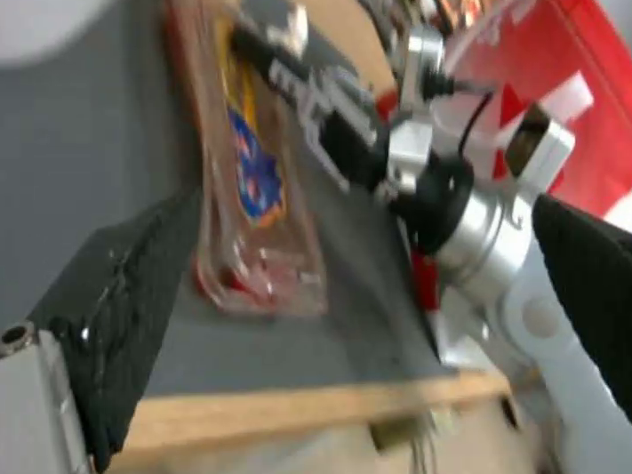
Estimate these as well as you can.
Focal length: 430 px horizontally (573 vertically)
- How far does the camera sit from the surface at (612, 415)?
(a) 13.4 cm
(b) 29.4 cm
- b
- Which is the more distant of the surface at (561, 137) and the surface at (399, 4)?
(a) the surface at (399, 4)
(b) the surface at (561, 137)
- a
- Depth reading at the surface at (107, 249)?
(a) 9.2 cm
(b) 3.2 cm
(c) 5.4 cm
(d) 1.9 cm
- a
- Say the depth of the surface at (604, 413).
(a) 20.7 cm
(b) 14.5 cm
(c) 29.6 cm
- c
- Which one is deeper in the image, the surface at (91, 172) or the surface at (517, 279)?
(a) the surface at (517, 279)
(b) the surface at (91, 172)
- a
